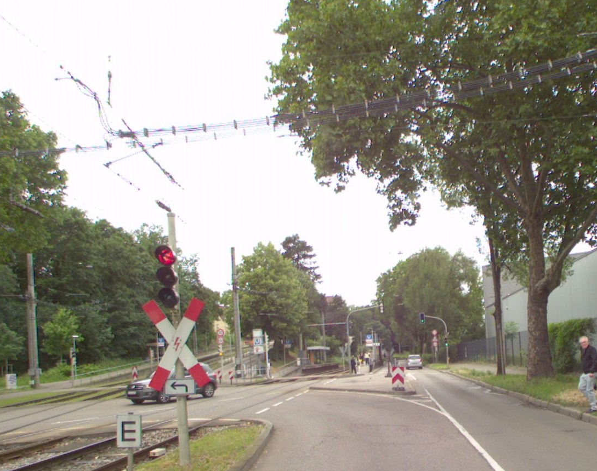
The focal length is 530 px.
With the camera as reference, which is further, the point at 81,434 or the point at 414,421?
the point at 81,434

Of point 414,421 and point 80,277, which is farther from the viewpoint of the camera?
point 80,277

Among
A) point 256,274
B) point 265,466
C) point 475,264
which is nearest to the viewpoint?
point 265,466

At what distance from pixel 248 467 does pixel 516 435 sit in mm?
5182

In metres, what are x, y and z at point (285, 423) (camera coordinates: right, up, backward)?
(-0.28, -4.24, -11.90)

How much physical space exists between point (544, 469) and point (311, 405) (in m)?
11.0

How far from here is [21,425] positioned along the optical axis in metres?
17.2

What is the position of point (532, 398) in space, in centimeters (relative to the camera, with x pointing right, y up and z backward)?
(737, -492, -1522)

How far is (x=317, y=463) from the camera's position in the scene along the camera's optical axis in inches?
281

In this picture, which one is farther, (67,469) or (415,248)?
(415,248)

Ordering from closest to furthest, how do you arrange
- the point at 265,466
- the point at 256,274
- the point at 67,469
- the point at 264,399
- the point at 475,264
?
the point at 265,466
the point at 67,469
the point at 264,399
the point at 256,274
the point at 475,264

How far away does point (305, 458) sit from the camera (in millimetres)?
7633

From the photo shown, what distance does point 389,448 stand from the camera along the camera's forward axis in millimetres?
7992

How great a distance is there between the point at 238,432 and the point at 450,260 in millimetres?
66126

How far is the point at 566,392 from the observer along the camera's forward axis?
46.3 ft

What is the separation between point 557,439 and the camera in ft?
27.5

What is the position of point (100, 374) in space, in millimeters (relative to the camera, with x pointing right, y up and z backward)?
(-20270, -14511, -57892)

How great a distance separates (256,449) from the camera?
308 inches

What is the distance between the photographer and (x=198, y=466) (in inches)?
273

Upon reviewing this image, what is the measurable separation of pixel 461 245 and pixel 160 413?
206ft

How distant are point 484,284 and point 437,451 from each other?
6383 centimetres

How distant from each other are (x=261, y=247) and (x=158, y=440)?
167 feet

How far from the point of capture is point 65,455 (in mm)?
9939
